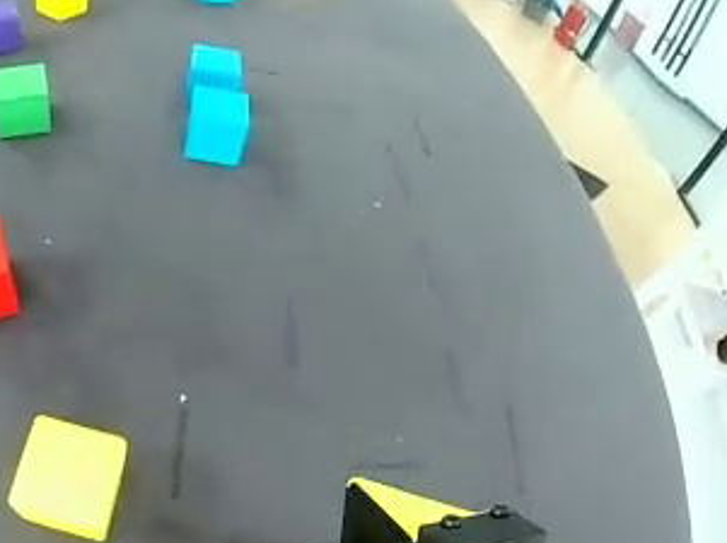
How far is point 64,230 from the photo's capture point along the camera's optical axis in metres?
0.20

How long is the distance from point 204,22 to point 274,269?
0.25 metres

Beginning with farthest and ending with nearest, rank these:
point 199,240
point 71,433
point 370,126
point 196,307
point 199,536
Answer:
point 370,126, point 199,240, point 196,307, point 199,536, point 71,433

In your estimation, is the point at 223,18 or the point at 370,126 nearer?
the point at 370,126

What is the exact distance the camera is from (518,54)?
3.19 meters

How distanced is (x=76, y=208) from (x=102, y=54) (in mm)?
151

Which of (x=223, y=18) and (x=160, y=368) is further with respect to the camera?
(x=223, y=18)

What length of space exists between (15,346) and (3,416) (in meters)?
0.03

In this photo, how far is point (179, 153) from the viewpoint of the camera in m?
0.26

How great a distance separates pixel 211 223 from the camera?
236 millimetres

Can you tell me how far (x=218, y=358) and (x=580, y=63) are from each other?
459.2 cm

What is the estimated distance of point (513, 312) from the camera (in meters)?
0.29

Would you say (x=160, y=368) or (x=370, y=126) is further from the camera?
(x=370, y=126)

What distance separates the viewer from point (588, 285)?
34.7cm

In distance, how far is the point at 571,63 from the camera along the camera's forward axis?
12.220 feet

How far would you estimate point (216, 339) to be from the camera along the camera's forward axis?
20.1 centimetres

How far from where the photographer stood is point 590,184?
96.3 cm

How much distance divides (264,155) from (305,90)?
0.09 m

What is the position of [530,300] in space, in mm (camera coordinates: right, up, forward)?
(105, -15, 304)

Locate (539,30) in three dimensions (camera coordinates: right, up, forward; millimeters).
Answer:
(1735, 2072, 4015)

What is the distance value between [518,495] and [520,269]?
0.14 metres

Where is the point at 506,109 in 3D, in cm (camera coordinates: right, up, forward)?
(14.8, 15.3, 47.0)

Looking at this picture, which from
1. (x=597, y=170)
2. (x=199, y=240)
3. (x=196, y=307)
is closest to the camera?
(x=196, y=307)
